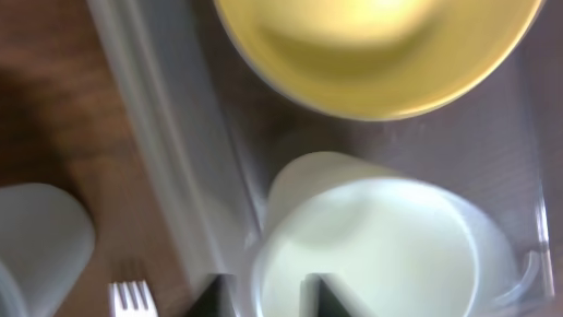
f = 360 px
The range from the camera to the spot at (248,174) is 19.5 cm.
The range from the camera to the spot at (429,159) is 20.2 cm.
The range from the camera to the spot at (145,66) is 18.0 cm.
The range from the camera to the spot at (121,289) is 19.8 cm.
The range from the camera to the spot at (191,248) is 19.9 cm.
The range from the camera to the spot at (139,92) is 18.2 cm.
The depth of the spot at (192,47) is 18.1 cm.
A straight line from the spot at (139,92) to the spot at (429,159) would be 16.2 cm long.
